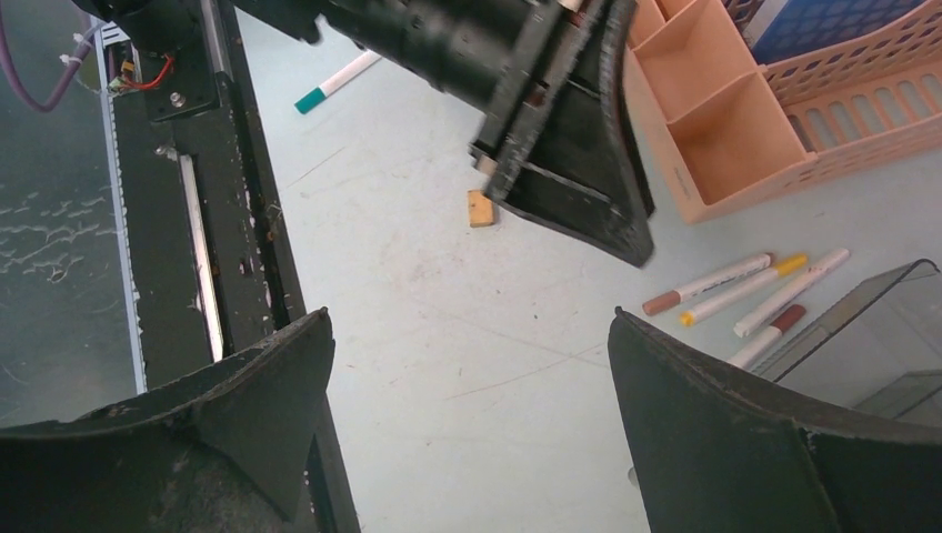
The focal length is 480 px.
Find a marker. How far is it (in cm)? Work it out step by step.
Location: (704, 310)
Opposite edges: (681, 322), (807, 256)
Size in pixels = sqrt((807 - 681)^2 + (322 - 256)^2) = 142 px
Physical size ≈ 12.6 cm
Depth = focal length * physical size / size in pixels = 480 * 12.6 / 142 = 42.6 cm
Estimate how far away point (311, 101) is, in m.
0.476
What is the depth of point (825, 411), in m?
0.076
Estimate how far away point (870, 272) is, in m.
0.411
